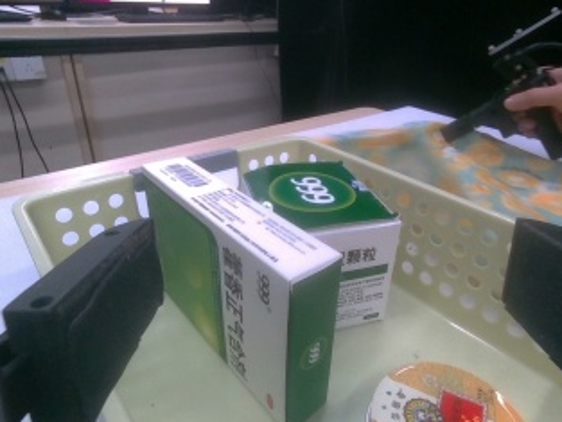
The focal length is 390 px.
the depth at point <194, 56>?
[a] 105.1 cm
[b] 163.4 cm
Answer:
[b]
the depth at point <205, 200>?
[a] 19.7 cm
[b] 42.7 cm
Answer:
[a]
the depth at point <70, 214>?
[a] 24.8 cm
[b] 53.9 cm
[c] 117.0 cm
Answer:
[a]
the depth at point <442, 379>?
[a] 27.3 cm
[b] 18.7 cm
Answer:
[b]
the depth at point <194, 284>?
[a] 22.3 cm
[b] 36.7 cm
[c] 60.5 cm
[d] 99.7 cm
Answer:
[a]
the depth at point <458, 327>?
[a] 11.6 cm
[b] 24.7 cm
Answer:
[b]
